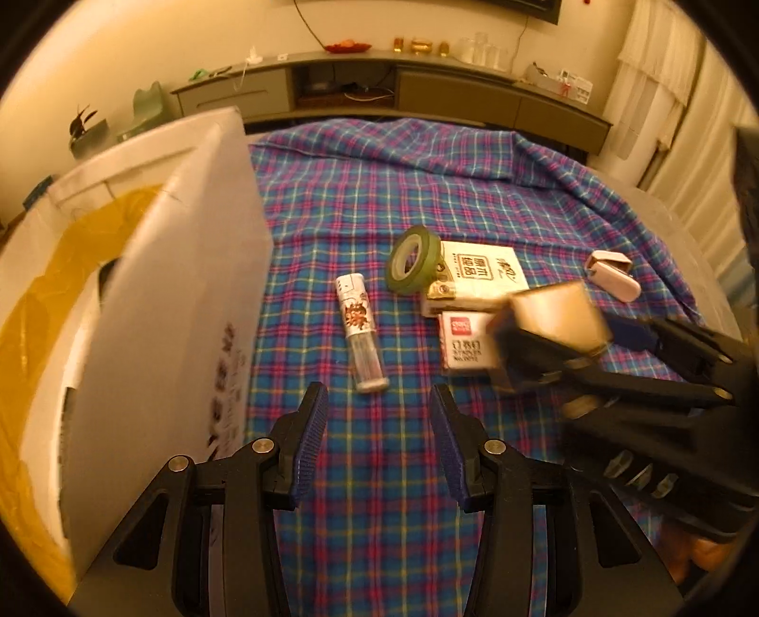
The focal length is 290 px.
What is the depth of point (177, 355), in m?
0.09
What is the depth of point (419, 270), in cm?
17.3
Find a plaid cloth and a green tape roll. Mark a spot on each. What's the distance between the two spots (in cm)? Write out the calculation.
Plaid cloth: pixel (378, 538), depth ≈ 11.8 cm
Green tape roll: pixel (404, 281), depth ≈ 18.3 cm
Offset across the image ≈ 13.7 cm
Depth offset = 18.3 - 11.8 = 6.5 cm
Distance = √(offset across the image² + depth offset²) = √(13.7² + 6.5²) = 15.2 cm
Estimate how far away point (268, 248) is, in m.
0.20
